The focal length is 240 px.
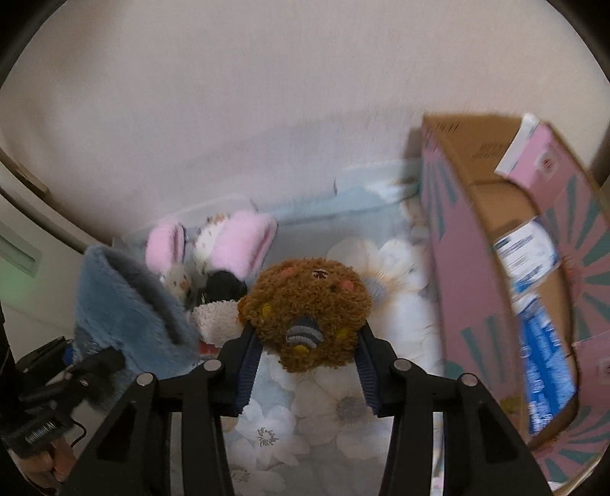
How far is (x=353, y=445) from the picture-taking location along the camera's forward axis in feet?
0.469

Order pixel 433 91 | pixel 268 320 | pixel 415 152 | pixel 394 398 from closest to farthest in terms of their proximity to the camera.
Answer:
pixel 394 398 → pixel 268 320 → pixel 433 91 → pixel 415 152

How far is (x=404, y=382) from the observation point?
65 mm

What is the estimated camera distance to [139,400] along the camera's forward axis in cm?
4.9

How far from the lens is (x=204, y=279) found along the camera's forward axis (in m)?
0.246

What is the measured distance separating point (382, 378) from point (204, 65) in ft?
0.683

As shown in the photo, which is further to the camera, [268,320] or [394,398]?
[268,320]

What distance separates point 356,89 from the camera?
15.6cm

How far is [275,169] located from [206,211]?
0.107 m

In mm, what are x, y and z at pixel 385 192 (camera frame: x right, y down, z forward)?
(86, -67, 234)

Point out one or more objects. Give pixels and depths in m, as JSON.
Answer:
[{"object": "brown plush bear", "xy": [308, 301], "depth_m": 0.099}, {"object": "pink cardboard box", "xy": [492, 267], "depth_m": 0.091}, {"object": "floral cloth", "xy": [343, 420], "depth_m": 0.156}]

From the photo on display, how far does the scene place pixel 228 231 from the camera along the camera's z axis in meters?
0.256

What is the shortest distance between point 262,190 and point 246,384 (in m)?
0.206

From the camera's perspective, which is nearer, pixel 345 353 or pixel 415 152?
pixel 345 353

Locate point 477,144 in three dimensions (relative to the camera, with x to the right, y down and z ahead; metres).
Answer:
(0.166, -0.107, 0.162)

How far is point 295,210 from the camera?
25.0 cm

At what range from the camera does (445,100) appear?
0.498 ft

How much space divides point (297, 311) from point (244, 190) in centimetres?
18.0
